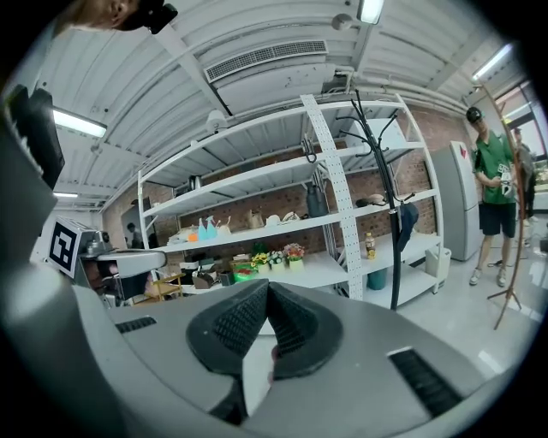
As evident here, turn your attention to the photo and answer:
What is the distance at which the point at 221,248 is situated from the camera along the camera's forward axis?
5.485 ft

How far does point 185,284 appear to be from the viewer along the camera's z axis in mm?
1140

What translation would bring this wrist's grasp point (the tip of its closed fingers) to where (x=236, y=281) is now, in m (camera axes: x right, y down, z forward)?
(-0.293, 0.495, 0.946)

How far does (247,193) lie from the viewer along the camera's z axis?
4.908 feet

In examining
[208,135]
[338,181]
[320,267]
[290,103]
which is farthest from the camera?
[208,135]

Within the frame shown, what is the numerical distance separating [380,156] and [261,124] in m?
0.897

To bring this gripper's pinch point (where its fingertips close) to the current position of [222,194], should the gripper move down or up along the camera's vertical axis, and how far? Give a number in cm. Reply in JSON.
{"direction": "up", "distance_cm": 30.2}

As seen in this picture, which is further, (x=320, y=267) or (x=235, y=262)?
(x=235, y=262)

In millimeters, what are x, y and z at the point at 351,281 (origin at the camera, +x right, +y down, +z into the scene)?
(574, 445, 783)

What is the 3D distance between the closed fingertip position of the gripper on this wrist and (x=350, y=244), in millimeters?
877

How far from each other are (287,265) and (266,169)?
0.903 m

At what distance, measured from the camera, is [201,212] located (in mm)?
1687

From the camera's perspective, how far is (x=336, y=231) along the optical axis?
55.94 inches

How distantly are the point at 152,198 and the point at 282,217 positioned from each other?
95.39 inches

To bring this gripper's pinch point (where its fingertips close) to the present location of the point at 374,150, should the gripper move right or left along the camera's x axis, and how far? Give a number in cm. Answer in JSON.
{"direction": "right", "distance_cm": 63.0}

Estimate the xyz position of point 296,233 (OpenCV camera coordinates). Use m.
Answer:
(0.303, 0.179, 1.496)

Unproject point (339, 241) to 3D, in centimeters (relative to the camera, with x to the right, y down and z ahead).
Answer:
(81.3, 27.2, 141.7)

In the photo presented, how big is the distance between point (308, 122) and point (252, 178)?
0.795 metres

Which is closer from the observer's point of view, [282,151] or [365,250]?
[365,250]

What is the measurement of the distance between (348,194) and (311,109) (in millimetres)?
702

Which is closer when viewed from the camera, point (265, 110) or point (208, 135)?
point (265, 110)

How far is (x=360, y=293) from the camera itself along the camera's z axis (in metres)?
0.770

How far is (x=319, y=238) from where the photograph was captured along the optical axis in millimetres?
1457

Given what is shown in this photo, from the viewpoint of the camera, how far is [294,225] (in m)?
0.842

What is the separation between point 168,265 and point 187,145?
82.68 inches

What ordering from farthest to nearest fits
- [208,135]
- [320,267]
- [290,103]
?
1. [208,135]
2. [290,103]
3. [320,267]

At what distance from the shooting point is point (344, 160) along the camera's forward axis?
96.4 centimetres
